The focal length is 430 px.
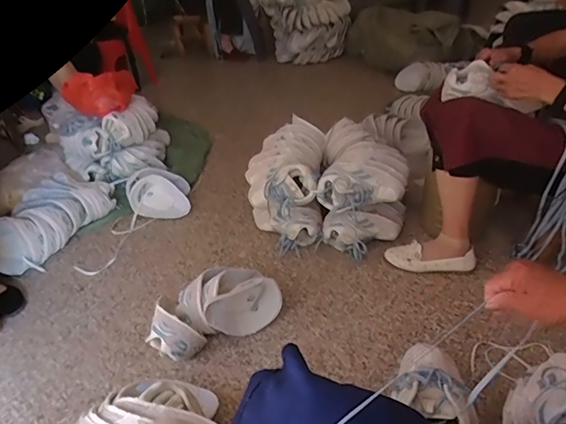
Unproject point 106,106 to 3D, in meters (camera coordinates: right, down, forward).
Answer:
(-0.594, -0.353, 1.448)

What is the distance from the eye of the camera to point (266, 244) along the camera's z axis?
134.2 cm

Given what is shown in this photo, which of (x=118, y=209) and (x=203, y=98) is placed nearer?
(x=118, y=209)

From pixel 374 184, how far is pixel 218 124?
1.200m

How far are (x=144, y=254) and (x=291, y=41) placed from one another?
69.75 inches

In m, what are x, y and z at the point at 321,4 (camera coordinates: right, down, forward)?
(0.221, -1.204, 2.504)

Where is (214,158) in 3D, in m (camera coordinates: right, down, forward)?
(-0.281, -0.218, 1.766)

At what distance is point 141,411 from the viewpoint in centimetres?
64.9

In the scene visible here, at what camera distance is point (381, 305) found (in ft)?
3.669

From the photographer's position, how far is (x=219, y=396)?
95.6 cm

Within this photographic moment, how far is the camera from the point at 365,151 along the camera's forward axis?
3.958 ft

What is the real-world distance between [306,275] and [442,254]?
0.376m

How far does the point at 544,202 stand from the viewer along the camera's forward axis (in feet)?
3.344

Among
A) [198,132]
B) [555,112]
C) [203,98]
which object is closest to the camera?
[555,112]

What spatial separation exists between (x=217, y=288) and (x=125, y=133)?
0.768 m

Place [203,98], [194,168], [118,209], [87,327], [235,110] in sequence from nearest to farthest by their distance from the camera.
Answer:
[87,327] < [118,209] < [194,168] < [235,110] < [203,98]

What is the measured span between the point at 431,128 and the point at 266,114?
1.068 m

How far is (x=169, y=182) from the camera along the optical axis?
150.1 cm

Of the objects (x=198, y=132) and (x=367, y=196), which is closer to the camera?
(x=367, y=196)

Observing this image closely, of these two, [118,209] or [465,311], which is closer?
[465,311]

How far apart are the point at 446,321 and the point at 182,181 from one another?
3.197 ft

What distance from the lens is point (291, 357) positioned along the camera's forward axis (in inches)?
21.13

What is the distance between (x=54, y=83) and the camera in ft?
6.000
